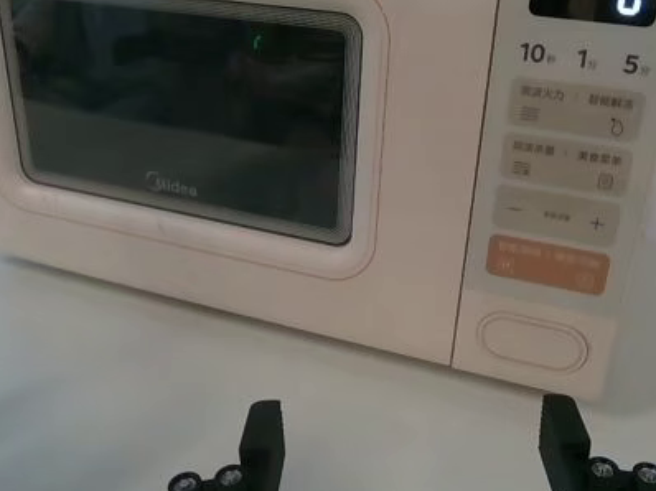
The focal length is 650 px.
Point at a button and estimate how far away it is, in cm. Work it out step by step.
Pixel: (533, 338)
Edges: (478, 329), (587, 354)
Span in pixels = √((587 - 478)² + (354 - 329)²) = 112 px
True span ≈ 5.7 cm
Distance = focal length × true span / span in pixels = 650 × 5.7 / 112 = 33.1 cm
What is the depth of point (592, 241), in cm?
30.9
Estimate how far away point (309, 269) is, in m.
0.368
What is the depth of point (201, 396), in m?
0.343
